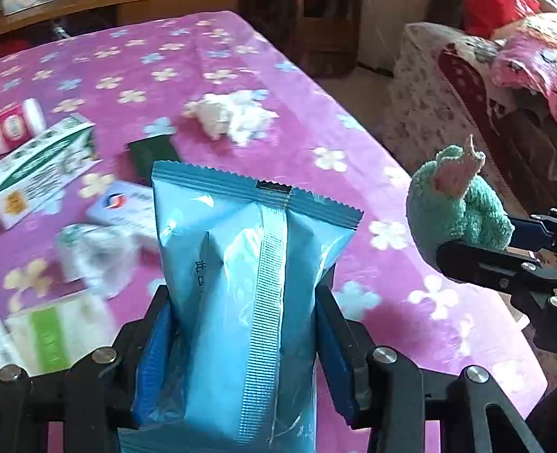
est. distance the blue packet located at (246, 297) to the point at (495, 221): 12 centimeters
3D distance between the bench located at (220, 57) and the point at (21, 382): 52 centimeters
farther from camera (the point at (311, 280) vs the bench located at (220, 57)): the bench located at (220, 57)
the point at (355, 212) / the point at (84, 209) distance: 23 centimeters
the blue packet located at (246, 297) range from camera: 10 centimeters
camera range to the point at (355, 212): 13 centimeters
